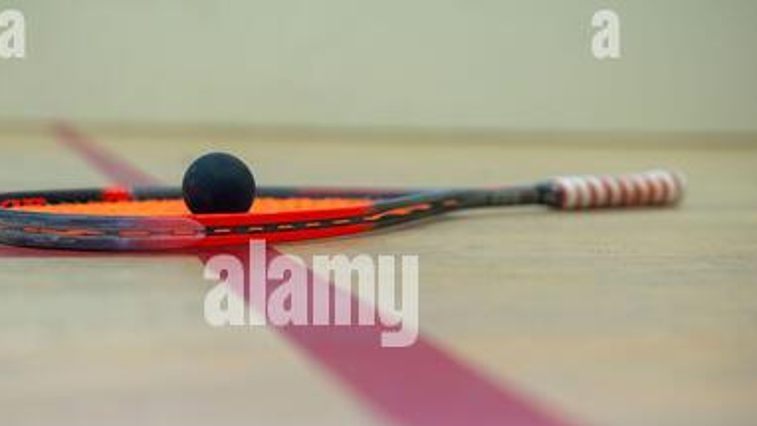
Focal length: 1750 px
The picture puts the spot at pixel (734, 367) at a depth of 0.798 m.
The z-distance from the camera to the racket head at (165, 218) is 1.031 m.
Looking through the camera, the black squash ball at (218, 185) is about 1.073 m away.
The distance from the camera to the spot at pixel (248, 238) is 1.063 m.
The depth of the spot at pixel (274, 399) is 0.757 m.
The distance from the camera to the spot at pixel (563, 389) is 0.772 m.
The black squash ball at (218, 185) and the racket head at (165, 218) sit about 0.056 m from each other.
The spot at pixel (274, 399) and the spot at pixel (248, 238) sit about 0.318 m from each other.
